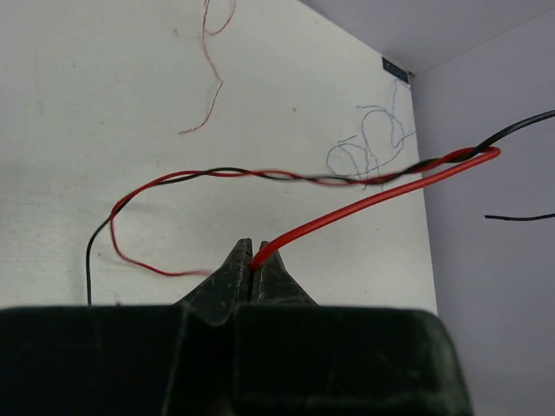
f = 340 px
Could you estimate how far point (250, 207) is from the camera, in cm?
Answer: 46.0
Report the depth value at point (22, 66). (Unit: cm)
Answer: 32.1
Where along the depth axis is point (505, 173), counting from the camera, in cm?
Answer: 68.5
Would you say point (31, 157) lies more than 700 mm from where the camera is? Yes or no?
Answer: No.
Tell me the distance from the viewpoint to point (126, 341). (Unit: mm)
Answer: 32
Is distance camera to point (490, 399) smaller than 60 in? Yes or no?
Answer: Yes.
